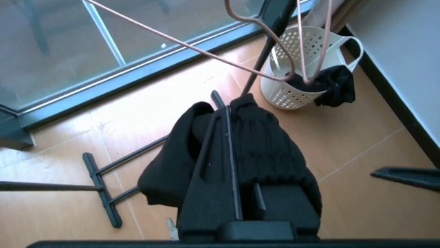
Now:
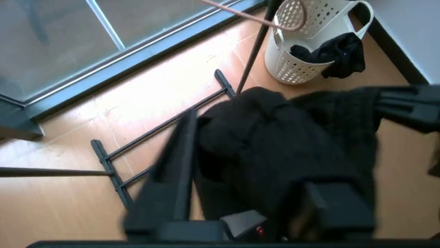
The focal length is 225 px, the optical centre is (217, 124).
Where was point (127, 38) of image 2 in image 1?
[128, 54]
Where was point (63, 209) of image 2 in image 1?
[46, 224]
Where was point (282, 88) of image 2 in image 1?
[276, 112]
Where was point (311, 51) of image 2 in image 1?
[305, 78]
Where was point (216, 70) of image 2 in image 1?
[213, 91]
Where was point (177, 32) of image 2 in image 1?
[177, 52]
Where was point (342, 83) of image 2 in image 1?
[332, 111]
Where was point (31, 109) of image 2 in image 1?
[24, 118]
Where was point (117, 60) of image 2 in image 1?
[117, 76]
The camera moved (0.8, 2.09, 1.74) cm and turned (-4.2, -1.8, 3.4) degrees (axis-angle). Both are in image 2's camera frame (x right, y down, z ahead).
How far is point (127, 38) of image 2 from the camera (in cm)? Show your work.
Same point in image 1: (128, 54)
Lens distortion: small
Corrected for the turn = (128, 54) rotated by (4.2, 1.8, -3.4) degrees = (129, 42)
Shift in y = 42 - 38 = 4 px, too small to triangulate
Depth by eye ≈ 117.4 cm
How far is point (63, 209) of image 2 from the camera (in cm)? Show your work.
Same point in image 1: (46, 224)
Lens distortion: small
Corrected for the turn = (46, 224) rotated by (4.2, 1.8, -3.4) degrees = (67, 212)
Shift in x = 67 - 63 = 4 px, too small to triangulate
Depth by eye ≈ 109.3 cm
